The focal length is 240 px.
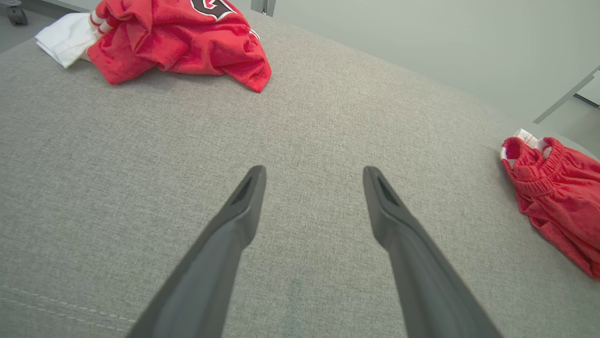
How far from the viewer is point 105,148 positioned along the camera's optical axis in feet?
0.60

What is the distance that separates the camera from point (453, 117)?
1.096ft

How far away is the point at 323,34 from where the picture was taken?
0.67 metres

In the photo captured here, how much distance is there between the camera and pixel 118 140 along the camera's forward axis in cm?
18.7

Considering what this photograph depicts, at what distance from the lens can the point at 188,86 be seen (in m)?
0.23

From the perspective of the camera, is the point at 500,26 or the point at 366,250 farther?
the point at 500,26

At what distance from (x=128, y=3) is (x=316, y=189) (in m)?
0.21

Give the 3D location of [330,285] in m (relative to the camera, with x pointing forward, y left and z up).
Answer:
(0.177, -0.023, -0.084)

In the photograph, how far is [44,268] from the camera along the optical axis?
14.5cm

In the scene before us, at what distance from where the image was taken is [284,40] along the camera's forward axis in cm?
34.0

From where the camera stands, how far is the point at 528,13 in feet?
1.78

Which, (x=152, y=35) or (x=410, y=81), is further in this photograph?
(x=410, y=81)

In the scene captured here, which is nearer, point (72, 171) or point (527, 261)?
point (72, 171)

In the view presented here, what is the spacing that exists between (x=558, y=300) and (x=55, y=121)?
18.50 inches

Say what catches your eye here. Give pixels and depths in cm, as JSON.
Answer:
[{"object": "pale wall", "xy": [410, 29], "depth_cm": 62.1}]

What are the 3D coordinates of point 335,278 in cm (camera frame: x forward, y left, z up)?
(17.9, -2.6, -8.0)

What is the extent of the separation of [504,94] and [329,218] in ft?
2.74

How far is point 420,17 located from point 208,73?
62.2 cm
